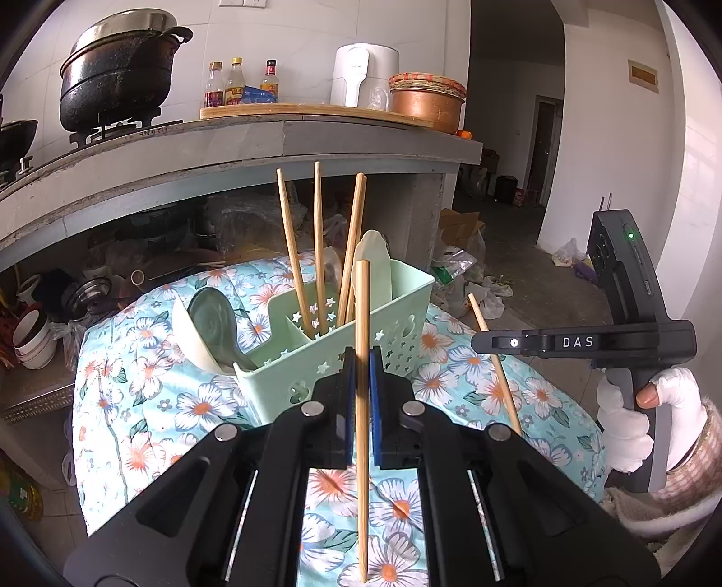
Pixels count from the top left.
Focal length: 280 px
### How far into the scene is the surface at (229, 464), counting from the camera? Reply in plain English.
It's roughly 5.2 cm from the lens.

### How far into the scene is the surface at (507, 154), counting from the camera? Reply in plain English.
It's roughly 392.6 cm from the lens.

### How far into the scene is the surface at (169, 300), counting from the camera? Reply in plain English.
It's roughly 35.4 cm from the lens.

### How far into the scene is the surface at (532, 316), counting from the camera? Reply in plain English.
It's roughly 132.7 cm from the lens.

